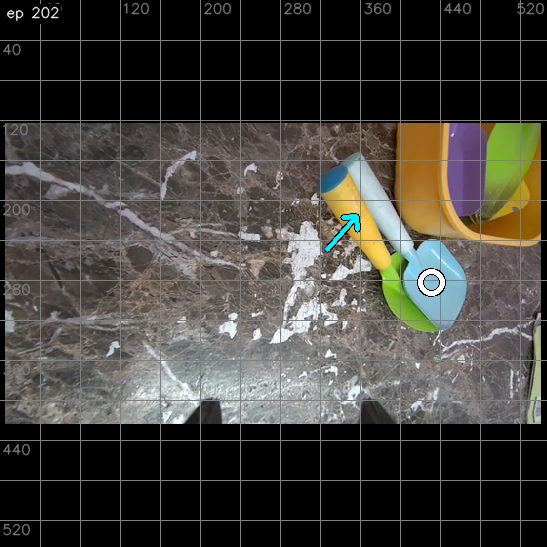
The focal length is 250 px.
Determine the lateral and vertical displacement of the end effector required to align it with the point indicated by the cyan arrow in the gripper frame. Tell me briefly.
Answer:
Approximately 51 mm to the right and 33 mm up.
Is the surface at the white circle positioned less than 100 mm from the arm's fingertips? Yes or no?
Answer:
no
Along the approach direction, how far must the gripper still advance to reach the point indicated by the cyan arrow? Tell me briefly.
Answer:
Close to 130 mm.
